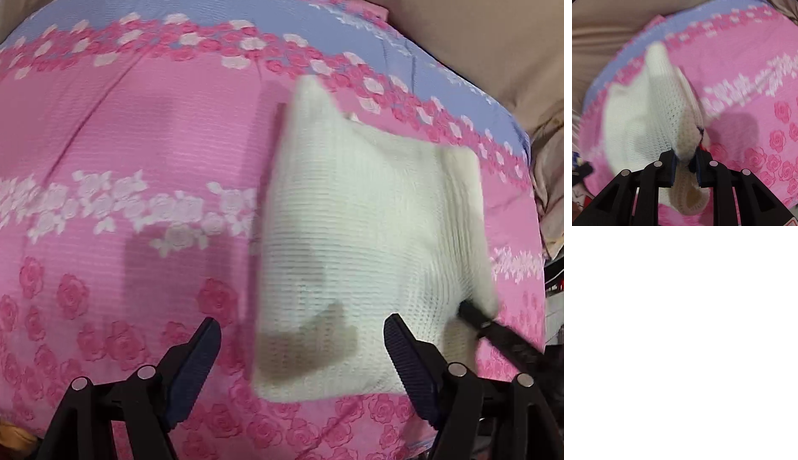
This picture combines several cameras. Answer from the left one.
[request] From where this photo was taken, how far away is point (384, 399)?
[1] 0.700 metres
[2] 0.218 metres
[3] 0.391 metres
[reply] [2]
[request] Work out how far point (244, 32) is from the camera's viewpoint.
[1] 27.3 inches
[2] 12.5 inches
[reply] [2]
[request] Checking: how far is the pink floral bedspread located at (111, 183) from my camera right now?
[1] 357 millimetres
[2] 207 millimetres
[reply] [2]
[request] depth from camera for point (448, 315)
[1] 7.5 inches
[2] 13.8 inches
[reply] [1]
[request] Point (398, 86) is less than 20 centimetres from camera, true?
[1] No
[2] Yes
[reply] [1]
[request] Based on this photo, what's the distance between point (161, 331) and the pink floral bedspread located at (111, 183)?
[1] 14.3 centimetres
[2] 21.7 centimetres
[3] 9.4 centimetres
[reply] [1]
